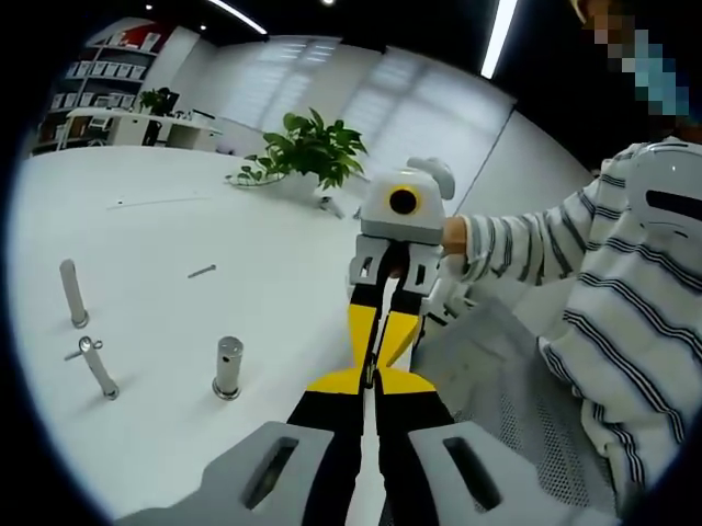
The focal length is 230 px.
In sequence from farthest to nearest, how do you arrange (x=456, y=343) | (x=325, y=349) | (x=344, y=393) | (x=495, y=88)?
(x=495, y=88) → (x=456, y=343) → (x=325, y=349) → (x=344, y=393)

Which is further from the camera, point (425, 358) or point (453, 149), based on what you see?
point (453, 149)

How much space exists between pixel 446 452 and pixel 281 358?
22.4cm

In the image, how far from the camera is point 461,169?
86.12 inches

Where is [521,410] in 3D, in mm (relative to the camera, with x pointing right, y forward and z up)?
(171, 178, -158)

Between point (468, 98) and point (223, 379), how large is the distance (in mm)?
3010

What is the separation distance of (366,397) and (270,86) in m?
3.909

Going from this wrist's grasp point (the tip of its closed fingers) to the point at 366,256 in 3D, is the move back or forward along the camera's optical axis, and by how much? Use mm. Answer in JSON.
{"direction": "forward", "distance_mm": 87}

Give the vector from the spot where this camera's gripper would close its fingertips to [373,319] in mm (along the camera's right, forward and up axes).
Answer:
(1, 40, 24)

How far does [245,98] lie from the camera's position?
258.8 centimetres

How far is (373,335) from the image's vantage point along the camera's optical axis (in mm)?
150

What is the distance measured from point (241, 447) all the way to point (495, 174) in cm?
271.3

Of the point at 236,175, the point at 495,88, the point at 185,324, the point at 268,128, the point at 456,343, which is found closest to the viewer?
the point at 185,324

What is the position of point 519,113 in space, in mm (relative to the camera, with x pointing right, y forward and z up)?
(1771, 1815, 1795)

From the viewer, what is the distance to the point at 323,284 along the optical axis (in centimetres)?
42.3

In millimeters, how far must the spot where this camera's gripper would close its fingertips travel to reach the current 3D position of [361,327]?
42

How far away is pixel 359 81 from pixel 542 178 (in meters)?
2.456

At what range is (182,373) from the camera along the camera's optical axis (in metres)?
0.143

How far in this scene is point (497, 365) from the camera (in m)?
0.260

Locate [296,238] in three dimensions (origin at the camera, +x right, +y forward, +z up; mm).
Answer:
(-168, 539, 71)

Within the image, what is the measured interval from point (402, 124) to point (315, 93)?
126.7 centimetres

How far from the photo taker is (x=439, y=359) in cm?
32.7

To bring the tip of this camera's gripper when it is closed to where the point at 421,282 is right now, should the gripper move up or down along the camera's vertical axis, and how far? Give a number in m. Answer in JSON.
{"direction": "up", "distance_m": 0.047}

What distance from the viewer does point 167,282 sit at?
209mm

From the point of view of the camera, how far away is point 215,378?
0.524ft

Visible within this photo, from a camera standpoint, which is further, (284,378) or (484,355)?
(484,355)

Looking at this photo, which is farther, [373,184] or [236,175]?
[236,175]
